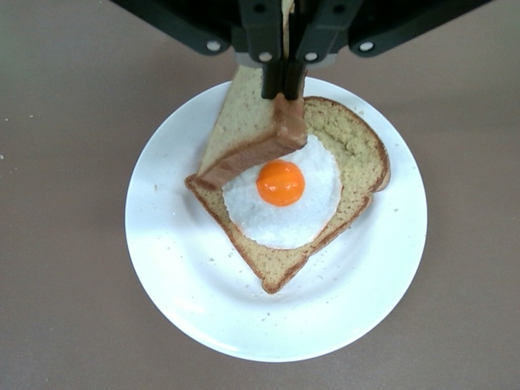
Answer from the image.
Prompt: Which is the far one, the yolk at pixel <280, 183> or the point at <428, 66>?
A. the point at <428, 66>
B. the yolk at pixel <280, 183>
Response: A. the point at <428, 66>

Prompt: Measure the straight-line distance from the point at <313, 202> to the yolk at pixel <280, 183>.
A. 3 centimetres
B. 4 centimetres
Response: A. 3 centimetres

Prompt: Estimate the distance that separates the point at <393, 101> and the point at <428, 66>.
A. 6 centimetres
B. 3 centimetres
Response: A. 6 centimetres

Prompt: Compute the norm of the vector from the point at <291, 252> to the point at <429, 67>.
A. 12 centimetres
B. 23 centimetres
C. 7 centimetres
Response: B. 23 centimetres

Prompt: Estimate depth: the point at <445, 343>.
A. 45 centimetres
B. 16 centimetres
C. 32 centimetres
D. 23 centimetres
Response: D. 23 centimetres

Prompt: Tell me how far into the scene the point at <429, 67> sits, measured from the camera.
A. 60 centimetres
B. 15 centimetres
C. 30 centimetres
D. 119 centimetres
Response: C. 30 centimetres

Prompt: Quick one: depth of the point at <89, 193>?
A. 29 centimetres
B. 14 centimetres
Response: A. 29 centimetres

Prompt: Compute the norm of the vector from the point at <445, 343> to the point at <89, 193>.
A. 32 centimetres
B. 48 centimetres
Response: A. 32 centimetres

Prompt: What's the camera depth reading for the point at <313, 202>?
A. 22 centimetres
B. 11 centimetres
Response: A. 22 centimetres

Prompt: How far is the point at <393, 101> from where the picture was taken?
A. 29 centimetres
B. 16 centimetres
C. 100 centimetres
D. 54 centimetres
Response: A. 29 centimetres

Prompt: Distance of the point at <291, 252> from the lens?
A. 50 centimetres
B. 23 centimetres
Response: B. 23 centimetres

